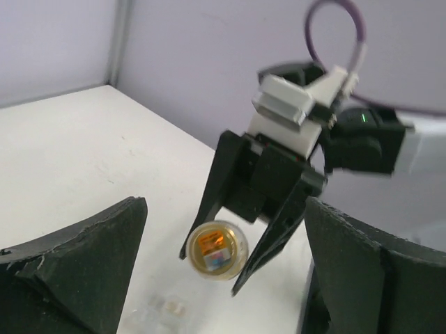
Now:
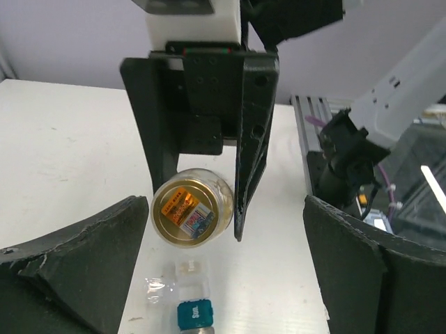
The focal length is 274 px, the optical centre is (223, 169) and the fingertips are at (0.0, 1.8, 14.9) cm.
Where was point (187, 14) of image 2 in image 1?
[281, 125]
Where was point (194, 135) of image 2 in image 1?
[240, 199]
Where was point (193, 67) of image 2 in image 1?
[267, 157]
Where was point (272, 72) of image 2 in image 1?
[318, 189]
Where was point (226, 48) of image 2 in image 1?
[296, 157]
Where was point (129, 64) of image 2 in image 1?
[228, 135]
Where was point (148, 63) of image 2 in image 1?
[239, 140]
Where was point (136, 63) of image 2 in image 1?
[232, 136]
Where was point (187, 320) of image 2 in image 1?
out of view
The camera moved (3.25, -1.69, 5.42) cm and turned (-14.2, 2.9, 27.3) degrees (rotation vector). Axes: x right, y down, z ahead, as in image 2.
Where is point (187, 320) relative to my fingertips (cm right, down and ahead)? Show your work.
In image 1: out of view, so can't triangulate
Depth ≈ 30.4 cm
Right of the camera = (x - centre x) · depth / focal length = (187 - 223) · 30.4 / 274 = -4.0 cm
Down from the camera = (y - centre y) · depth / focal length = (320 - 169) · 30.4 / 274 = 16.8 cm
Offset = (right, down, depth) - fingertips = (-4.0, 16.8, 30.4) - (0.0, 1.8, 14.9) = (-4.0, 15.0, 15.5) cm
Between the fingers? no
